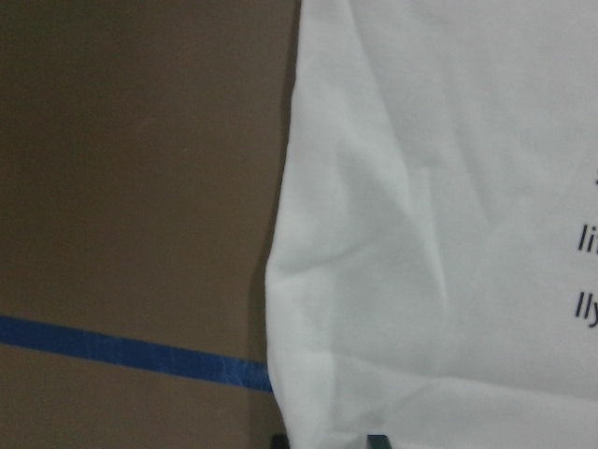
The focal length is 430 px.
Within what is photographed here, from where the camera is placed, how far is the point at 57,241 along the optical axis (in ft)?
0.468

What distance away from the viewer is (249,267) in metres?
0.145

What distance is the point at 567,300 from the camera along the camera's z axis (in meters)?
0.146

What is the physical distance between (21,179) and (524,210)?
0.165 m

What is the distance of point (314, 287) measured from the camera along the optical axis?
0.144 meters

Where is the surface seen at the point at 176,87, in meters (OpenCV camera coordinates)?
(-0.039, -0.044, 0.138)

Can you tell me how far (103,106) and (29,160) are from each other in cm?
3.0

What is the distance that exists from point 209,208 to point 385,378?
0.082 m

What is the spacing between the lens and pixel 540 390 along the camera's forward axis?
0.490 ft

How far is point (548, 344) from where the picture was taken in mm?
147

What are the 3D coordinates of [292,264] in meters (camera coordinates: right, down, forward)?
(-0.002, 0.012, 0.143)

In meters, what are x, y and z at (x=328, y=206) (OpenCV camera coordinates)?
(0.009, -0.007, 0.141)

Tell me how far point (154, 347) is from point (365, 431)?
0.252 ft

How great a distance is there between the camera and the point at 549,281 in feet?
0.479

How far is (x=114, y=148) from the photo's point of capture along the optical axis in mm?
140

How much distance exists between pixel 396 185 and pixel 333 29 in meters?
0.053

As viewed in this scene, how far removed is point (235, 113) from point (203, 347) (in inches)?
3.10

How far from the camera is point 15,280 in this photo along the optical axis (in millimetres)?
144
